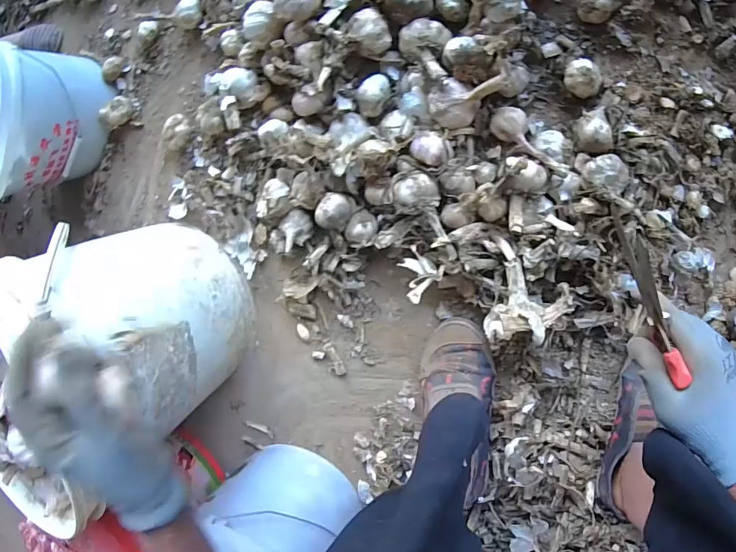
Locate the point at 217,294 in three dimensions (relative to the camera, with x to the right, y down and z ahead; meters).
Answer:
(-0.204, 0.020, 0.600)

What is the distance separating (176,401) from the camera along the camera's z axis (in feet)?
1.660

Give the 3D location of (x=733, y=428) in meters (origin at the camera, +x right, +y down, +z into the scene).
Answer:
(0.280, 0.114, 0.261)

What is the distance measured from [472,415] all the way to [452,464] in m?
0.089

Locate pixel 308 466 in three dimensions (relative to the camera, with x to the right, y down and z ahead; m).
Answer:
(-0.102, 0.295, 0.682)

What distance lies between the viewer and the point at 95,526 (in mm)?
648

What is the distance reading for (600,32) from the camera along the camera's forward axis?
0.418 metres

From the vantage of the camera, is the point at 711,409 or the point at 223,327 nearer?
the point at 711,409

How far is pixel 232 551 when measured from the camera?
457 mm

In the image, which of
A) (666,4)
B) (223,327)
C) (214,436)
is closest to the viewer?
(666,4)

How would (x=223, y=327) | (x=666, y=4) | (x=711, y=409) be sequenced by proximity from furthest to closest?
(x=223, y=327) → (x=666, y=4) → (x=711, y=409)

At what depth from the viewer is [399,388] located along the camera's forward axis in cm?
61.4

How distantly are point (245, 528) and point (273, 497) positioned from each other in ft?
0.228

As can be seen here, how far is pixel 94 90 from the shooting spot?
64.4 cm

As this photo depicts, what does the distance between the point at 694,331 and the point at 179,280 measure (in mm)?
556

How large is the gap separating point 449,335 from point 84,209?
29.03 inches

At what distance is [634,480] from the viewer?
414 millimetres

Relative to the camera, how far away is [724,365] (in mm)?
269

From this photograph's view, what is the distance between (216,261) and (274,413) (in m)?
0.264

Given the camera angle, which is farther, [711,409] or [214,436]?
[214,436]

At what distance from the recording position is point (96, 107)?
0.647 m

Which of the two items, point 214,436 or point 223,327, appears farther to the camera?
point 214,436

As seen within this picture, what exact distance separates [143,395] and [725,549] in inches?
20.50
